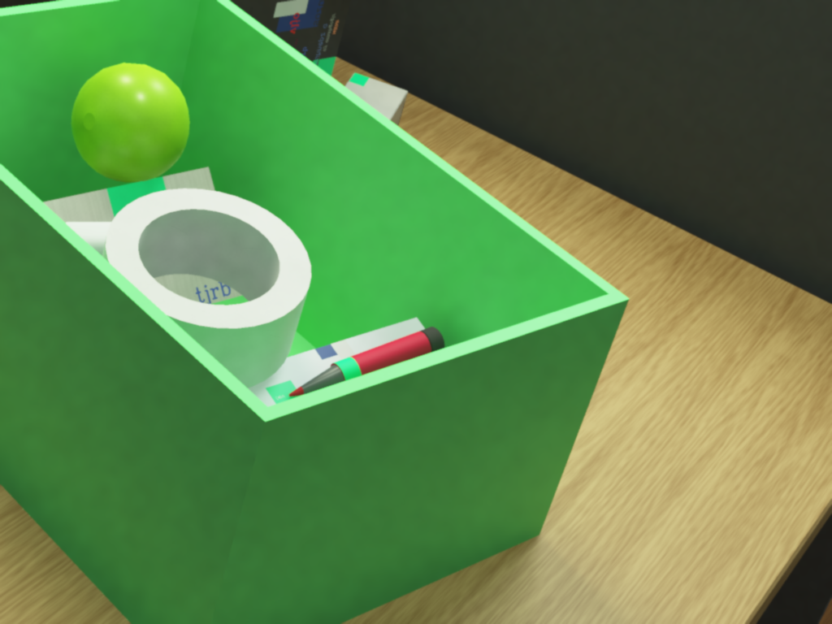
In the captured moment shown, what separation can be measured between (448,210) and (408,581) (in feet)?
0.71

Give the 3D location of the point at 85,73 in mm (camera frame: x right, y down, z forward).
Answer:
(-206, -149, 1197)

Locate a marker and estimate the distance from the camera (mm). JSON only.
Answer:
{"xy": [375, 359], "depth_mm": 1052}

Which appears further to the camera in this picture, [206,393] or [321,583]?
[321,583]

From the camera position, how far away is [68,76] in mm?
1188

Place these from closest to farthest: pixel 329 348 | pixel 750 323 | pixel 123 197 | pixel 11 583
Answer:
pixel 11 583
pixel 329 348
pixel 123 197
pixel 750 323

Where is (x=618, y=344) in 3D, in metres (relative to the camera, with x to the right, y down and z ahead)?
(0.140, 0.022, 1.329)

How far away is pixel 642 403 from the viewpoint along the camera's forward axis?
4.180 feet

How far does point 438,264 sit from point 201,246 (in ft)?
0.49

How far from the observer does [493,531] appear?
3.555ft

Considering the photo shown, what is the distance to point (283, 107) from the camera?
3.918 feet

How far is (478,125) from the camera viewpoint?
1570mm

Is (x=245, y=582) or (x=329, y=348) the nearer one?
(x=245, y=582)

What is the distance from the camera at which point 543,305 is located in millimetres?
1073

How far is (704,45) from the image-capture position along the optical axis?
144.8 cm

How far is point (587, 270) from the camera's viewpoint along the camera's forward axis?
105.3 centimetres

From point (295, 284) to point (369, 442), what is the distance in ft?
0.39

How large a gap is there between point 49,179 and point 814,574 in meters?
0.72
